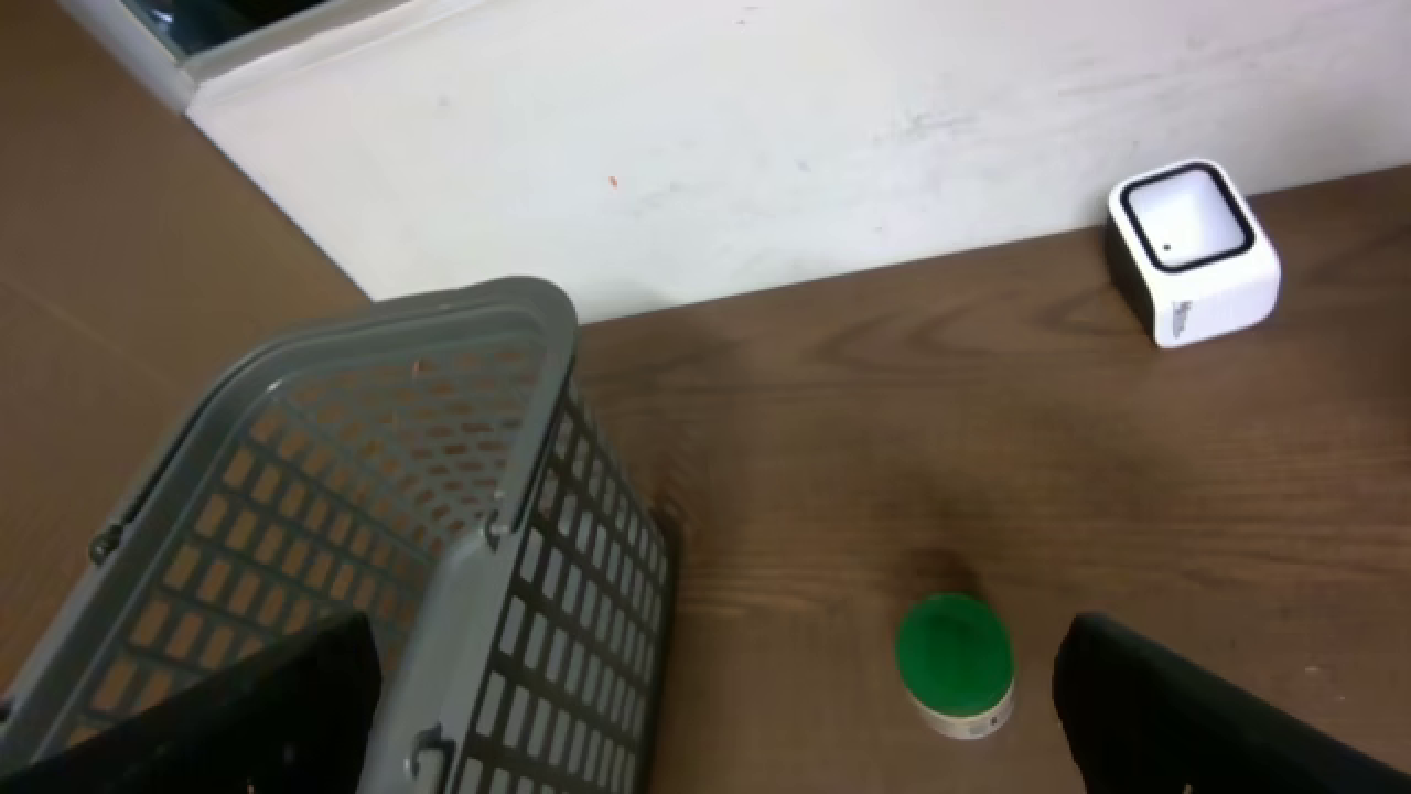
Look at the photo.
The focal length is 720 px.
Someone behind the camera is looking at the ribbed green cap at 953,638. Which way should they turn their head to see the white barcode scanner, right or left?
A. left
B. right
B.
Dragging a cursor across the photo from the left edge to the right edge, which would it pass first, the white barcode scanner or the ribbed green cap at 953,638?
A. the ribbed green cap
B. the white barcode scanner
A.
